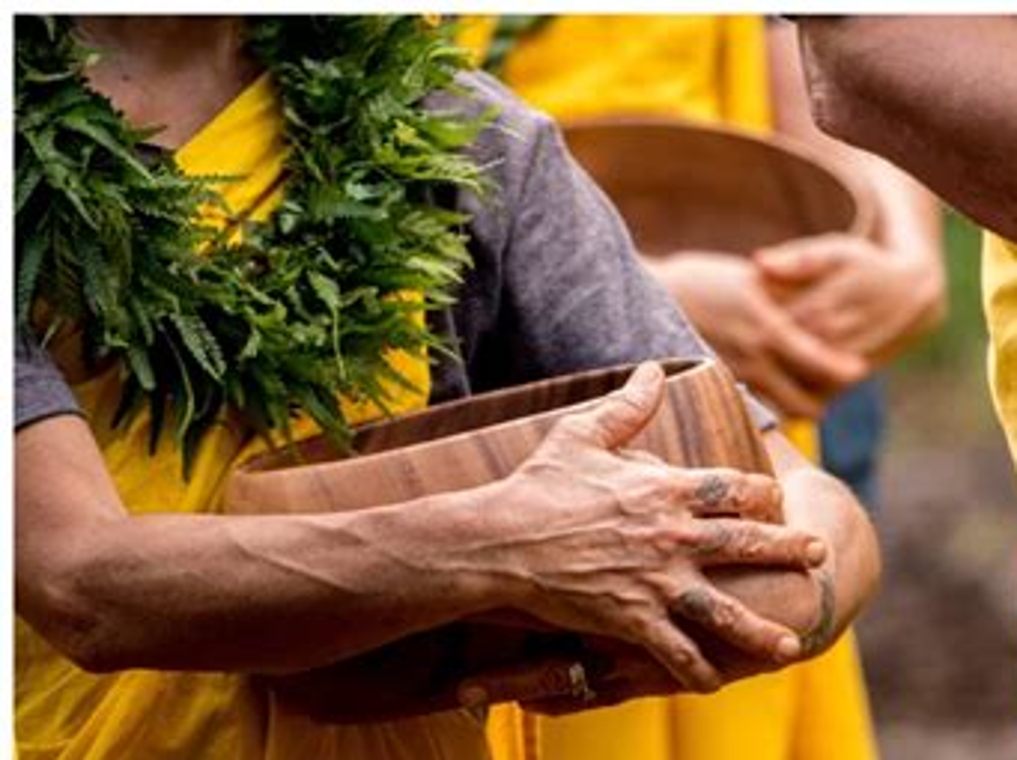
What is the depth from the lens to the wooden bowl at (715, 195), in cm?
774.4
